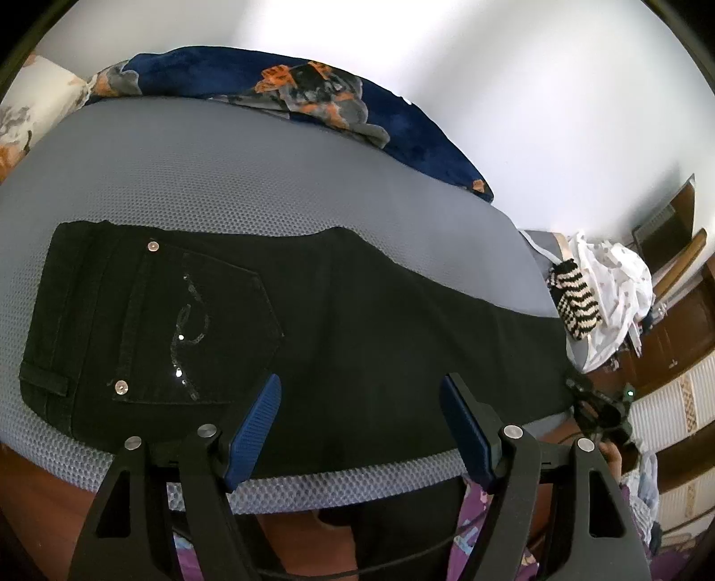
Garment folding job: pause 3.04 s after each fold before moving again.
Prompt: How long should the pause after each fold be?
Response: 3.04 s

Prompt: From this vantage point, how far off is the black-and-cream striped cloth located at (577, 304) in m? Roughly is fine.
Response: It's 0.70 m away.

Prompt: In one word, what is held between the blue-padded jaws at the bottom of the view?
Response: Nothing

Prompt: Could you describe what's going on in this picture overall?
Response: A black denim garment with a decorated pocket is laid out on a grey, textured padded surface, with a dark blue patterned cloth behind it against a pale wall. Two dark gripper jaws with blue pads reach in from the bottom edge. More fabrics and some wooden furniture can be seen off to the right.

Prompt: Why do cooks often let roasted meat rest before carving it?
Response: So it keeps more of its juices

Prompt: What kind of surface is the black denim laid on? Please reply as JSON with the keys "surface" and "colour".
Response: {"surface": "textured padded surface", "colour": "grey"}

